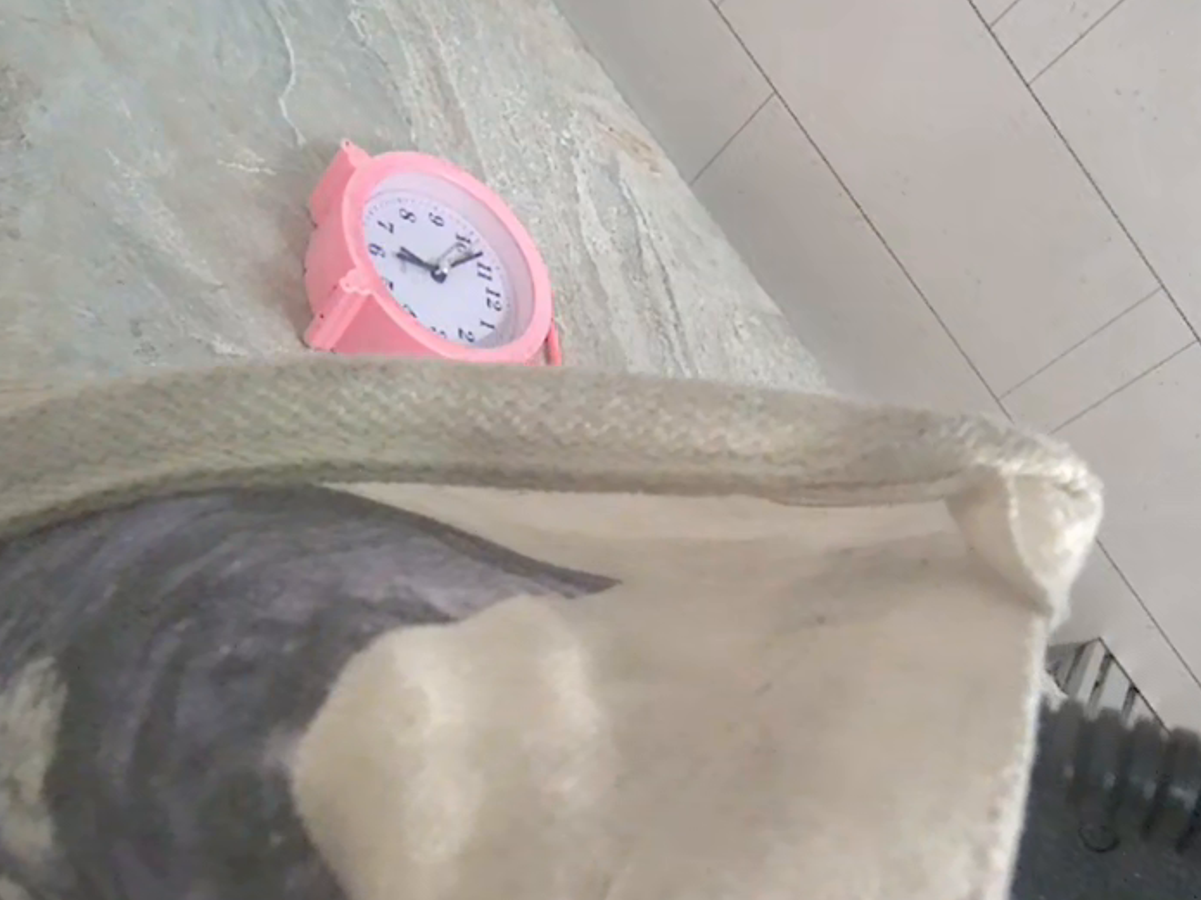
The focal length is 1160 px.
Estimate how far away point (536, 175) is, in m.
0.621
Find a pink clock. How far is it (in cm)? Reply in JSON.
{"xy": [424, 275], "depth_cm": 51.7}
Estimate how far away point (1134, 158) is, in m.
0.641
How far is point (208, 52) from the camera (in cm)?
51.2
